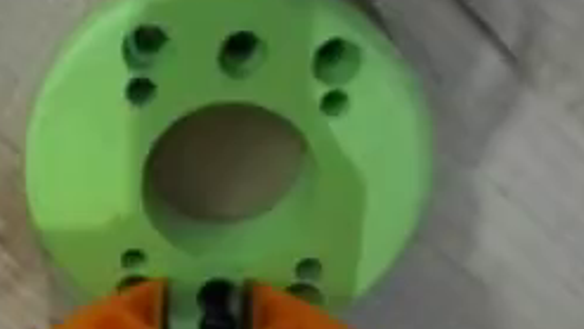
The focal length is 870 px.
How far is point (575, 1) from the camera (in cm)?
18.9
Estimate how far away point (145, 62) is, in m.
0.175
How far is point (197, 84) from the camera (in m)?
0.175
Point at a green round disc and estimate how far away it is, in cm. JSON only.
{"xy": [221, 31], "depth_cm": 17.0}
